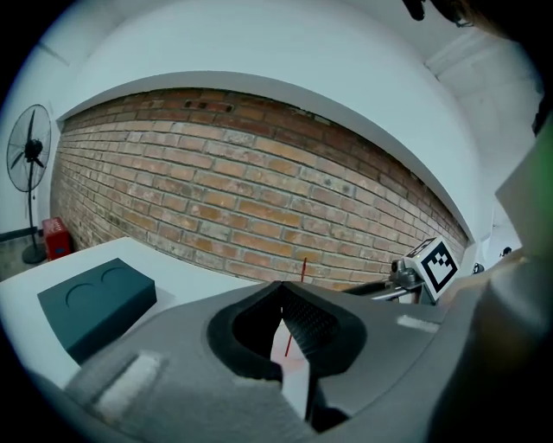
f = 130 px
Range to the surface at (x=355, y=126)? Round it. about 15 in
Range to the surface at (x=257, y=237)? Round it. about 18 in
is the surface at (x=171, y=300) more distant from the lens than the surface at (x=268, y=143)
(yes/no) no
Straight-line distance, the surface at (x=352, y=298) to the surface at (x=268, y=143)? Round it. about 19 in
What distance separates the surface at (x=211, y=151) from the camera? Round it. about 16 in
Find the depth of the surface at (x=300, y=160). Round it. about 18 in
